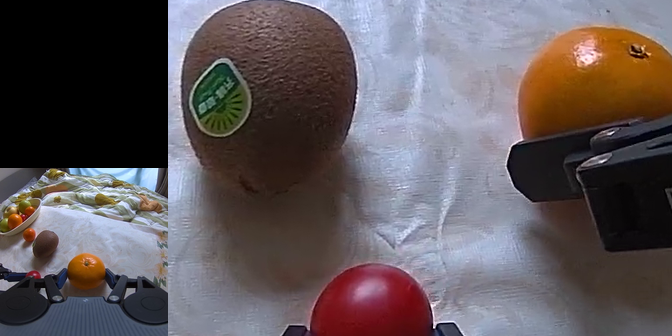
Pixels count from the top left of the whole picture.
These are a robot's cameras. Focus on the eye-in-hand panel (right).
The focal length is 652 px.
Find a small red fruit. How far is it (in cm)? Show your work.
Location: (371, 328)
Opposite edges: (308, 330), (433, 330)
Apparent span = 433 - 308 = 125 px
True span ~ 2.8 cm
Depth = focal length * true span / apparent span = 652 * 2.8 / 125 = 14.6 cm
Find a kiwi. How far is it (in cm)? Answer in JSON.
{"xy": [269, 105], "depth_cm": 16.6}
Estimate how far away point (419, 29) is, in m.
0.23
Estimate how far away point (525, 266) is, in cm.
18.7
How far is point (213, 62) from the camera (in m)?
0.17
